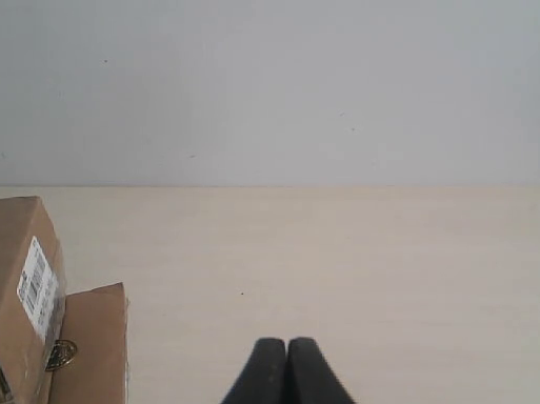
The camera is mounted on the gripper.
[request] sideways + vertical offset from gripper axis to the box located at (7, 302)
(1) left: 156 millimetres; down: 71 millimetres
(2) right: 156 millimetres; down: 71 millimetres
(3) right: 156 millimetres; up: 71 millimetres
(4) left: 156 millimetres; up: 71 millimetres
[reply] (1)
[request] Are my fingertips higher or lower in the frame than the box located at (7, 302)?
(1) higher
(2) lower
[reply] (2)
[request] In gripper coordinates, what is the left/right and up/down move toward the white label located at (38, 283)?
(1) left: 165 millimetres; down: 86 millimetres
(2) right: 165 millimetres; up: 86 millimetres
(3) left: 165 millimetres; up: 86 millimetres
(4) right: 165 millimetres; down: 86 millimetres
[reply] (1)
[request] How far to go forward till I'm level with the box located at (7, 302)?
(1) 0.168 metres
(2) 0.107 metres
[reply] (1)
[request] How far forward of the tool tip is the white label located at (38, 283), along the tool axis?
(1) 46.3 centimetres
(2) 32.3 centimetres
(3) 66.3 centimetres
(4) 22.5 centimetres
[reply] (4)
